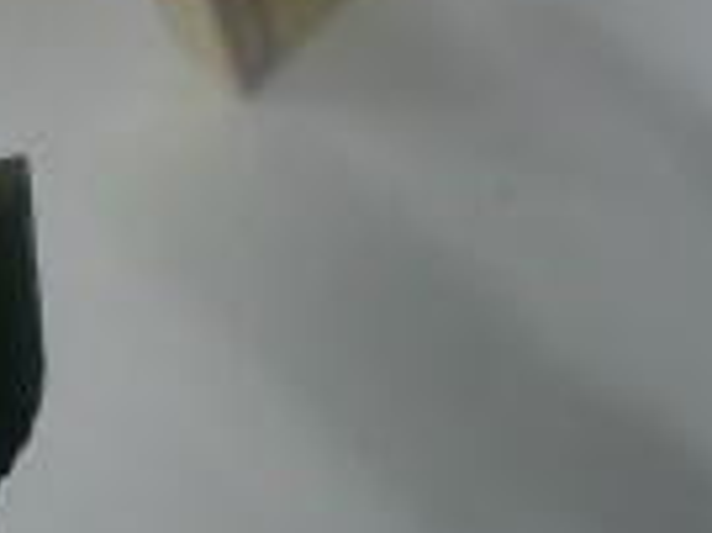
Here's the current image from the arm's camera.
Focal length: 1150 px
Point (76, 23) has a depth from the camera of 9.7in.
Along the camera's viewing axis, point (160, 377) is 9.0in out.
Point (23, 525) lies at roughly 8.8in from the camera.
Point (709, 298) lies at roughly 9.0in from the camera.
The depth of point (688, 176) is 9.2in.
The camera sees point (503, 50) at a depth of 9.5in.
